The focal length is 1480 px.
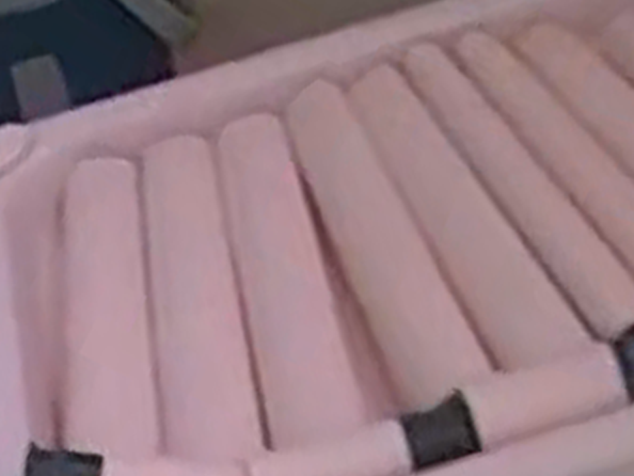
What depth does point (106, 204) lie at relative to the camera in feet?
2.075

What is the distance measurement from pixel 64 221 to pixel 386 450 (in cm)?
21.1

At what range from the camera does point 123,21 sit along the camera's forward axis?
1.037 metres

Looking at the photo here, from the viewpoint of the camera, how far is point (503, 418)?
0.493 meters

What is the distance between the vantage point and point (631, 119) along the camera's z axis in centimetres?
60.8

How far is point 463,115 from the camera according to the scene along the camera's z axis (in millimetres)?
627

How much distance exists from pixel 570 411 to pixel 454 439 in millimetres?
42

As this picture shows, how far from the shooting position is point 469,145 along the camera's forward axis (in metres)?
0.613

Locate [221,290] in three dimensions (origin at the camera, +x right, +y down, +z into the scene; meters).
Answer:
(-0.039, 0.022, 0.603)

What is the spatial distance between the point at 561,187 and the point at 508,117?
1.99 inches

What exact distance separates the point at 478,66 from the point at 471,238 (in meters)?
0.102

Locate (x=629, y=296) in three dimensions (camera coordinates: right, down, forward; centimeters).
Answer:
(11.2, 2.1, 52.7)

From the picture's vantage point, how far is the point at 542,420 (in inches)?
19.38

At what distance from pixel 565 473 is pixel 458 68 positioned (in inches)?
8.84

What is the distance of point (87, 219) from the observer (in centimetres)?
63.0

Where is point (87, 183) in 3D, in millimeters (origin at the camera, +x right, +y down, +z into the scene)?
(-98, -23, 640)

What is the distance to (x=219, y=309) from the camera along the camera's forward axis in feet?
1.950
